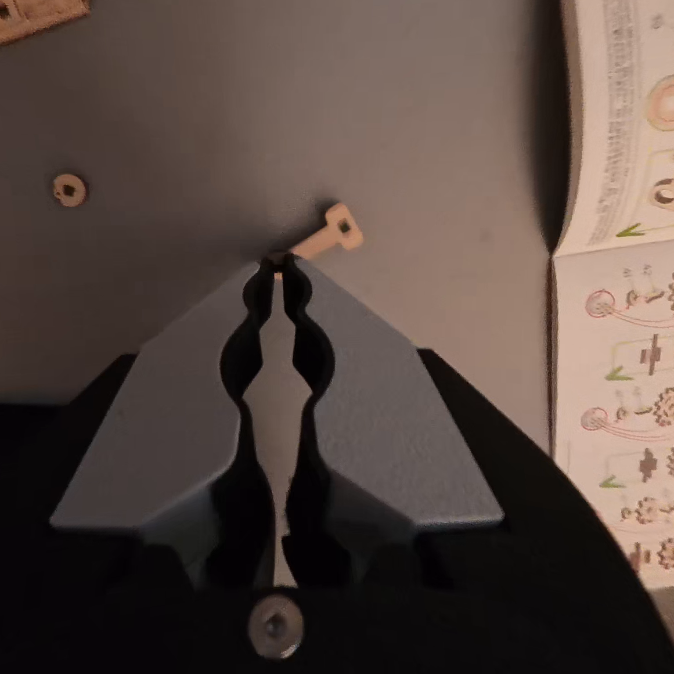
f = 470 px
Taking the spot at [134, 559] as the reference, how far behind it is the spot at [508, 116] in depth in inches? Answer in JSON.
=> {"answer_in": 3.6}
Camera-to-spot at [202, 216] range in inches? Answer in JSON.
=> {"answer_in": 6.0}
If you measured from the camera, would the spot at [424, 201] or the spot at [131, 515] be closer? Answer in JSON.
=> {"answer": "spot at [131, 515]"}
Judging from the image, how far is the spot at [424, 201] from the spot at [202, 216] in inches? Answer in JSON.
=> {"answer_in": 3.0}
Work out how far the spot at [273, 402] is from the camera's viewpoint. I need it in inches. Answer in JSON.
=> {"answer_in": 7.1}
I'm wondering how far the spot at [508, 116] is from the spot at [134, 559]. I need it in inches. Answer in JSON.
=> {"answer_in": 6.2}
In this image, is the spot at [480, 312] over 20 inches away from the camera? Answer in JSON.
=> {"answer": false}
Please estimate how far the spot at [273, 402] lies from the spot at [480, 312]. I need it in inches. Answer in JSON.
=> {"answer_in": 3.3}
